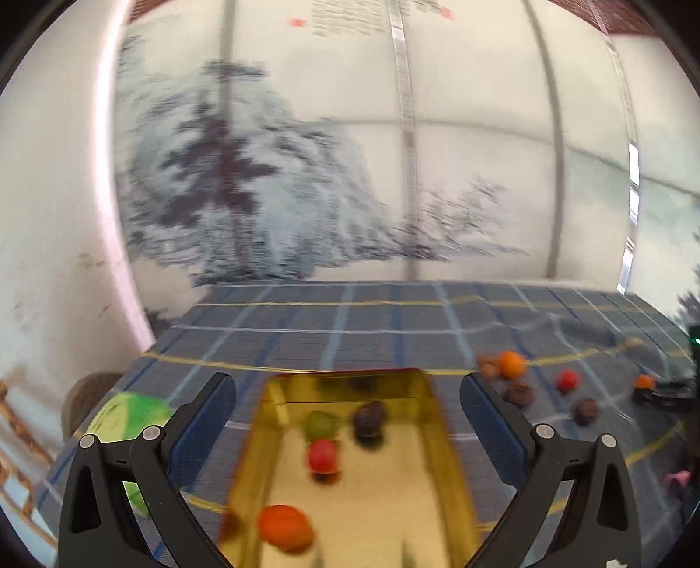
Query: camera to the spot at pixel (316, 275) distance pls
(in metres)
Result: Roughly 0.789 m
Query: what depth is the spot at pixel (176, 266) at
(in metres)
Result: Roughly 0.754 m
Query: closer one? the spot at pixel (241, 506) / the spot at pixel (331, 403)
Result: The spot at pixel (241, 506)
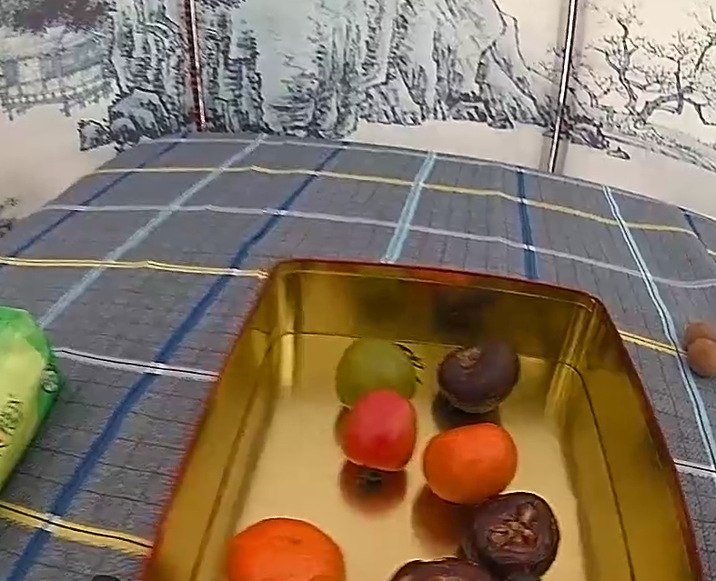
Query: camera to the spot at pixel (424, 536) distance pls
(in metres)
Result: Roughly 0.208 m
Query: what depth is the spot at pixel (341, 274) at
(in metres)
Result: Roughly 0.297 m
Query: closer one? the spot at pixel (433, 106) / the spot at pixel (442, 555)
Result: The spot at pixel (442, 555)
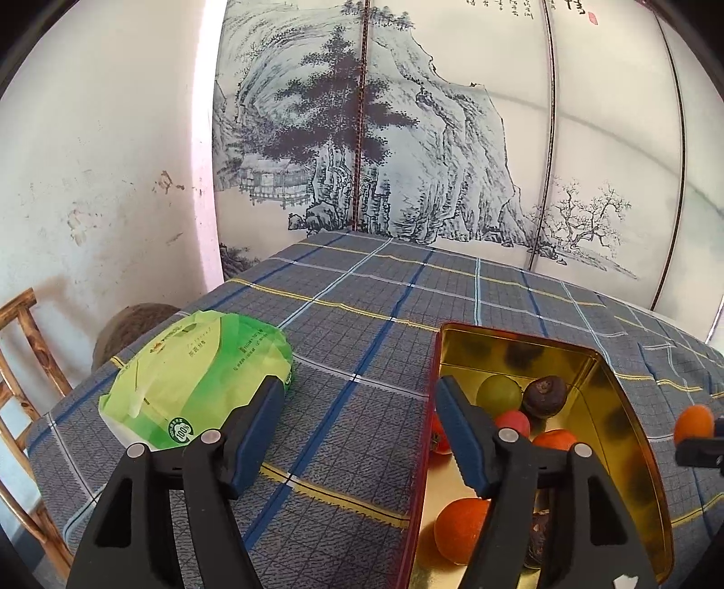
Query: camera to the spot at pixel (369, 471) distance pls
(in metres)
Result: Roughly 0.160 m
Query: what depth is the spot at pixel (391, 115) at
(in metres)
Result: Roughly 0.568 m
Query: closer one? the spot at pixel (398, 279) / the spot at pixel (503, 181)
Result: The spot at pixel (398, 279)
